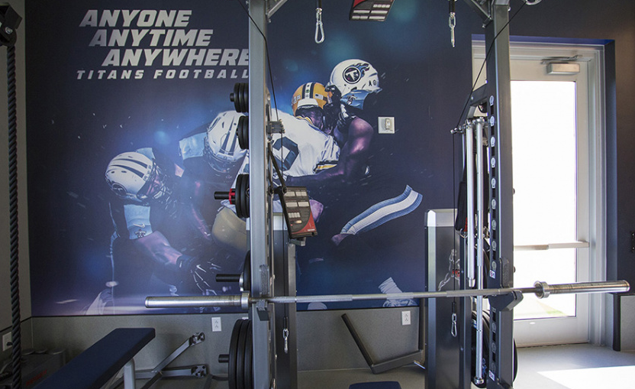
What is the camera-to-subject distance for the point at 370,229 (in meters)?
2.87

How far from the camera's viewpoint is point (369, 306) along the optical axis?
2848 millimetres

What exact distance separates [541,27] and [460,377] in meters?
2.89

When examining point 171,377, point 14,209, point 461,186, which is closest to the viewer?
point 14,209

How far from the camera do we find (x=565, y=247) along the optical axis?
3.13 meters

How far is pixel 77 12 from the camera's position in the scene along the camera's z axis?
2790 mm

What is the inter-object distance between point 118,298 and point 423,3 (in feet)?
11.3

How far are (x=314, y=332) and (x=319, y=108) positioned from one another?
182cm

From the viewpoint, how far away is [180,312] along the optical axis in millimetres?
2808

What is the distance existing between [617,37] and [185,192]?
12.9 feet

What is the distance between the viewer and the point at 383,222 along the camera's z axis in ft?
9.42

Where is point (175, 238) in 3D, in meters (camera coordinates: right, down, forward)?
(-1.14, 0.36, 2.82)

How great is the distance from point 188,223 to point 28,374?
1397 millimetres

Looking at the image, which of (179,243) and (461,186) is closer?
(461,186)

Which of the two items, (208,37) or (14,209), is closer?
(14,209)

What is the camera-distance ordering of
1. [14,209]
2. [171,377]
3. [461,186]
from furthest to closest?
[171,377], [461,186], [14,209]

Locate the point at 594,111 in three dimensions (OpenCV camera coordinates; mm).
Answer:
(2548, -756, 3109)

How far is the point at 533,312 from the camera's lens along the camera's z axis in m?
3.18

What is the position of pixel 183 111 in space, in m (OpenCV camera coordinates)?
(-1.06, -0.66, 2.81)

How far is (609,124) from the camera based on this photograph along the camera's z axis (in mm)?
3036

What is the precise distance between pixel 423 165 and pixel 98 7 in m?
2.89

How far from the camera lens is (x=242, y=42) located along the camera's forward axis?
110 inches

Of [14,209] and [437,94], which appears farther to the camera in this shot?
[437,94]
